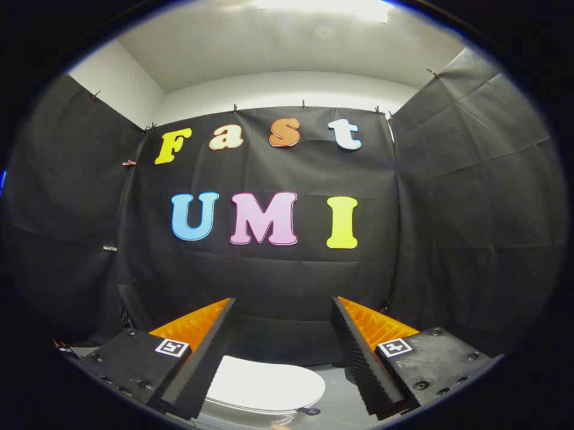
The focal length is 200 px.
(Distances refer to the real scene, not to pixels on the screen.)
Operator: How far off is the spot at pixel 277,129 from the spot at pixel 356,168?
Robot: 57.4 cm
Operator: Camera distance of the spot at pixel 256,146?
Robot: 112.9 cm
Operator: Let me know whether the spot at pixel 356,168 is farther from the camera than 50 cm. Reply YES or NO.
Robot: YES
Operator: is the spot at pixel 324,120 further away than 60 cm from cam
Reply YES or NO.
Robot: YES
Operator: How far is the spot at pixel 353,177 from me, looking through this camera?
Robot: 102.5 cm
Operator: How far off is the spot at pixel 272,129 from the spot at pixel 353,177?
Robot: 62.3 cm
